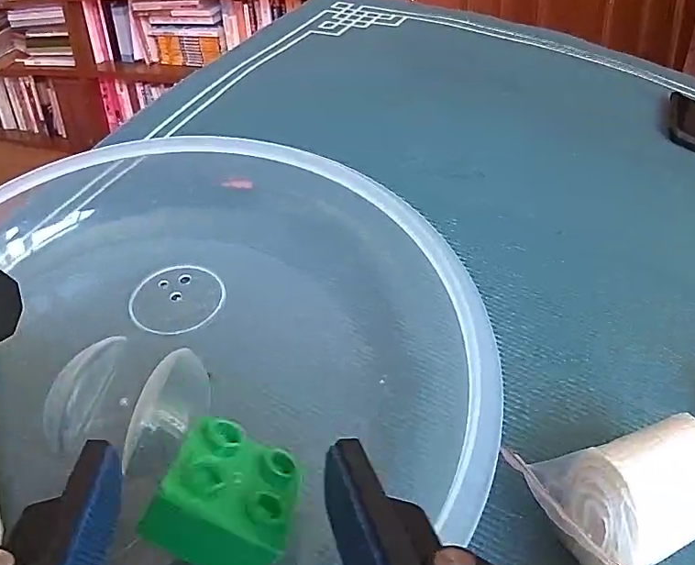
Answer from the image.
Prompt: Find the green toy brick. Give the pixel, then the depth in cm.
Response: 226,505, 10.1 centimeters

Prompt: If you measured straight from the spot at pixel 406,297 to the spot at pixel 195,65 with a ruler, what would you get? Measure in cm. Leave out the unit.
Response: 140.5

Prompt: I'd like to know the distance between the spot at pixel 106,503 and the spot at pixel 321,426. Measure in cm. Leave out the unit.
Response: 8.2

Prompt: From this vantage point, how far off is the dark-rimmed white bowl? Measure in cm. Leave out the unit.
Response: Not visible

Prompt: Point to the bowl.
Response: 474,339

